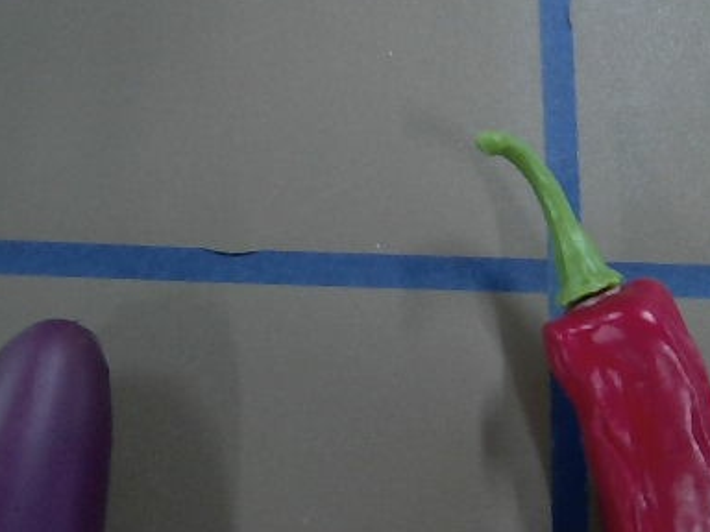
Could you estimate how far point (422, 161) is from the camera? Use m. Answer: 0.250 m
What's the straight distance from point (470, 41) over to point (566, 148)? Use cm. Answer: 4.4 cm
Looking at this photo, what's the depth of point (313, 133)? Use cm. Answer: 25.3 cm
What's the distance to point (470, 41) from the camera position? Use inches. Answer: 10.2 in
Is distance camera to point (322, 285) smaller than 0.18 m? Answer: no
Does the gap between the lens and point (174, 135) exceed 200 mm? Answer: yes
